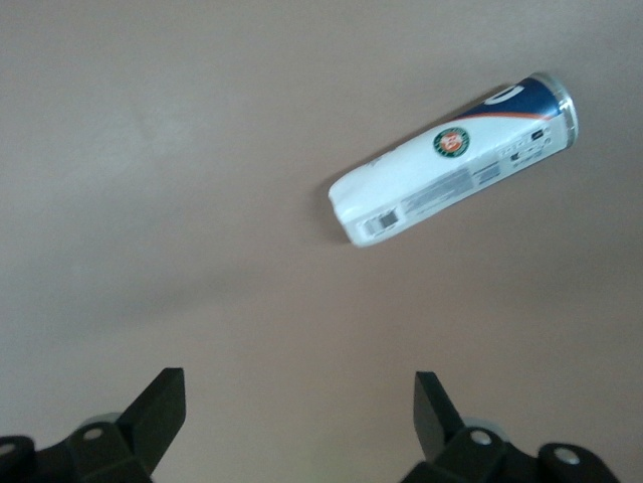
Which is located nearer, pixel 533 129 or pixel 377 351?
pixel 533 129

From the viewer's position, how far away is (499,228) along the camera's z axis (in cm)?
42.9

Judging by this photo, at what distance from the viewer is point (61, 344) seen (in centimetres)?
49.1

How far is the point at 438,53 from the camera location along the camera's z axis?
37.1 centimetres

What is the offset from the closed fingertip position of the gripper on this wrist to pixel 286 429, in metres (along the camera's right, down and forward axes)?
(-0.042, 0.189, 0.367)

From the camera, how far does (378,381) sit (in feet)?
1.65

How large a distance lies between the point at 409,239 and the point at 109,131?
13.35 inches

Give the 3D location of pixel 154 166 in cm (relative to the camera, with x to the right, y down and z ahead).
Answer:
(-18.1, -8.4, 41.2)

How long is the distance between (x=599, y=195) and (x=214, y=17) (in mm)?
433

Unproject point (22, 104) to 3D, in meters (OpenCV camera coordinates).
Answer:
(-0.307, -0.144, 0.392)

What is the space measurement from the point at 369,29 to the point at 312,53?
0.06 meters

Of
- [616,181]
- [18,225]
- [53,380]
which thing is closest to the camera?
[616,181]

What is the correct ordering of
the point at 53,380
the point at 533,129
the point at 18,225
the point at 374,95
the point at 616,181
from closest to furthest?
1. the point at 533,129
2. the point at 374,95
3. the point at 616,181
4. the point at 18,225
5. the point at 53,380

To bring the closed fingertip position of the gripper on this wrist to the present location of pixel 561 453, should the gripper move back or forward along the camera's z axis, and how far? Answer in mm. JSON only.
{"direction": "back", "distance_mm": 69}

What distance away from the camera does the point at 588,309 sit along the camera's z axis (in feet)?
1.51

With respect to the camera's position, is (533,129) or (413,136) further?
(413,136)

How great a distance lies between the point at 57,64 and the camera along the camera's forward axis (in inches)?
14.93

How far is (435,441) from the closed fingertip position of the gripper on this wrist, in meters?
0.06

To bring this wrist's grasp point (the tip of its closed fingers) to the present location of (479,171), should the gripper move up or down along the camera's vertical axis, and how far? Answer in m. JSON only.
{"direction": "up", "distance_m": 0.127}

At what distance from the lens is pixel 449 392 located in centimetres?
50.6

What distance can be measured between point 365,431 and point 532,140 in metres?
0.42

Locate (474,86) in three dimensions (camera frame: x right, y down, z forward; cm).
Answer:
(14.8, -15.7, 38.0)

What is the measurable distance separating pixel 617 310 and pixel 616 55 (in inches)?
11.15

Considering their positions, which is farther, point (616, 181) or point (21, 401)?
point (21, 401)

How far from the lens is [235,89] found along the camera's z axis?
385 millimetres

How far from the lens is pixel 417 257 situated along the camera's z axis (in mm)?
442

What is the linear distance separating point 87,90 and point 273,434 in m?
0.47
